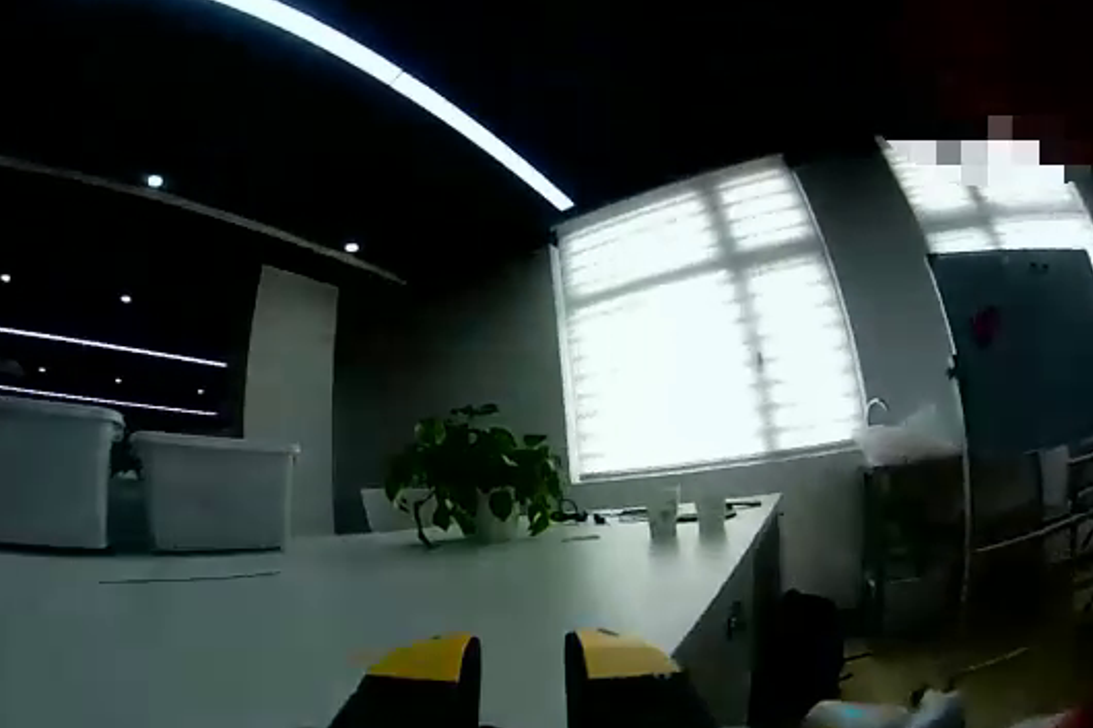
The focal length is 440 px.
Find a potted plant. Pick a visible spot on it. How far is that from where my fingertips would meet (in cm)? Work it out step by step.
Where the fingertips would meet: at (517, 593), depth ≈ 12.4 cm
Potted plant: at (485, 477), depth ≈ 96.2 cm
Ahead = object depth - fingertip depth = 96.2 - 12.4 = 83.8 cm
Right of the fingertips ≈ -8.6 cm
Down from the fingertips ≈ 6.5 cm
Straight-line distance = sqrt(ahead^2 + right^2 + down^2) = sqrt(83.8^2 + (-8.6)^2 + 6.5^2) = 84.5 cm
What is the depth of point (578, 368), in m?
2.77
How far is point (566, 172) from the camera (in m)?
2.62
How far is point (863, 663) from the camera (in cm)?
115.7
